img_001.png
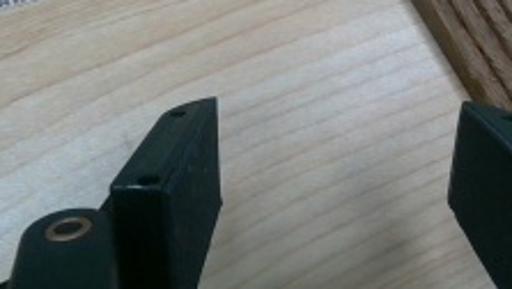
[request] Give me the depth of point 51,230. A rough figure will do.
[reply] ~0.07 m
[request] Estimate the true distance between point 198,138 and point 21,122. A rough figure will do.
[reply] ~0.06 m
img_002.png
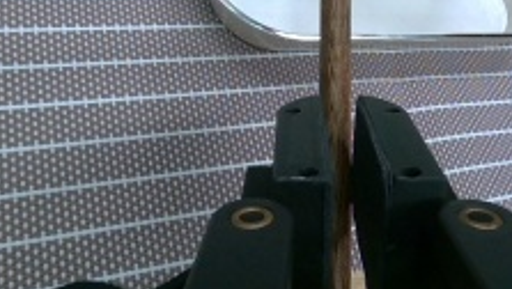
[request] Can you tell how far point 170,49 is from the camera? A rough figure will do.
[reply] ~0.16 m
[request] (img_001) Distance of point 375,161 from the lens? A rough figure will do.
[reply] ~0.12 m
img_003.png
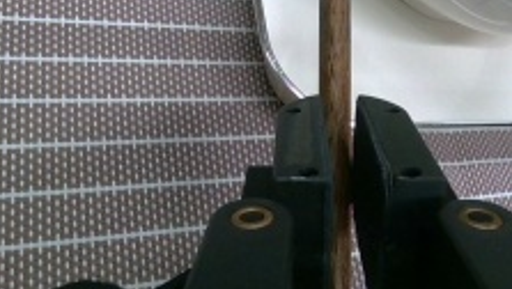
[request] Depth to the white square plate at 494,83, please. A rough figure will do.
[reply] ~0.19 m
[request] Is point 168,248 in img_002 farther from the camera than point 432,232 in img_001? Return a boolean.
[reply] true
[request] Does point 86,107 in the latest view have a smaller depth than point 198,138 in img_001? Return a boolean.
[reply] false
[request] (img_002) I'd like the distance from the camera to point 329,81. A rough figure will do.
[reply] ~0.10 m
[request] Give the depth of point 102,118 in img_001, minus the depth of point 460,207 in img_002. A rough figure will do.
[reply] 0.05 m
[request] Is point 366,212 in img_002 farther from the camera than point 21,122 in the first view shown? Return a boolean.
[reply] false
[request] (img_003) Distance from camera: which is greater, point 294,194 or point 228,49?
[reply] point 228,49
